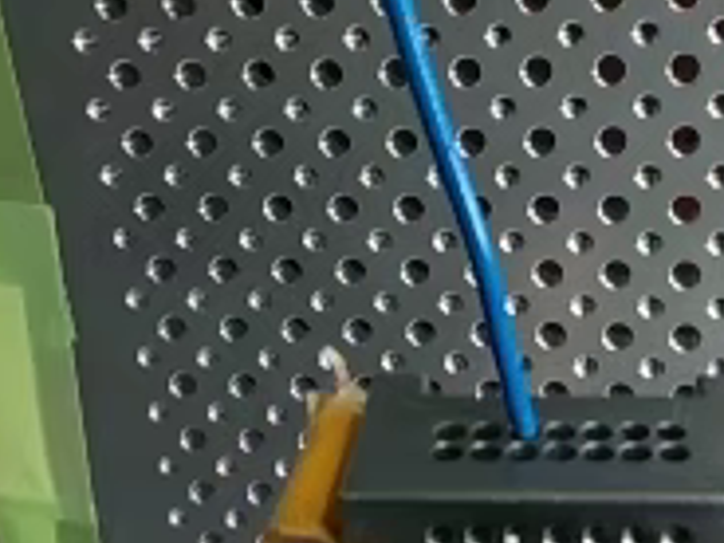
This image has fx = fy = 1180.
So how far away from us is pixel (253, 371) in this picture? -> Roughly 38.4 centimetres.
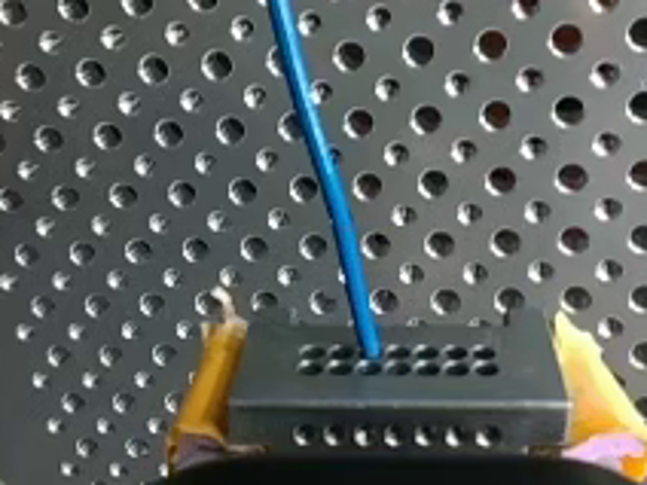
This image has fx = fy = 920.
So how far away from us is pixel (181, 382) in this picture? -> Roughly 32.7 centimetres.
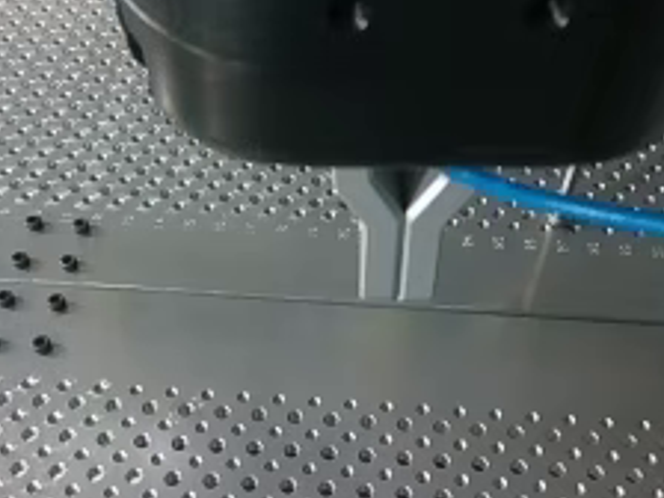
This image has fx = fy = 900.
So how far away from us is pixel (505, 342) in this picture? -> Roughly 52.7 centimetres.
